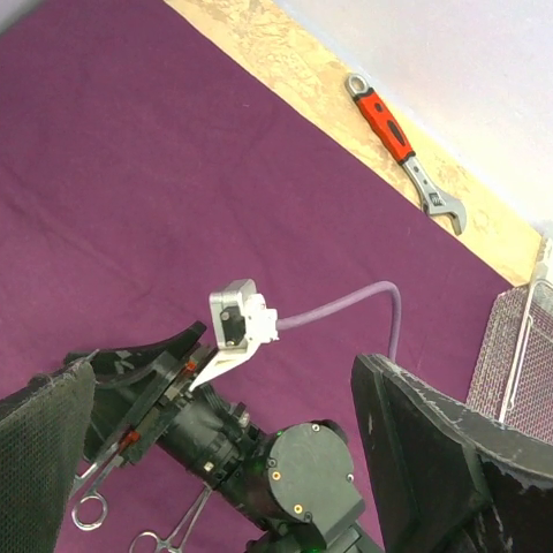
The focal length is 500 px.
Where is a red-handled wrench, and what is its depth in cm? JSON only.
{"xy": [441, 204], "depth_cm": 65.5}
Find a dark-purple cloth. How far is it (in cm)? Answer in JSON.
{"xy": [108, 181], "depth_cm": 48.8}
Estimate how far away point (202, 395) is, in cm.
35.5
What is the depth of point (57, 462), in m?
0.114
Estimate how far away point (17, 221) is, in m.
0.446
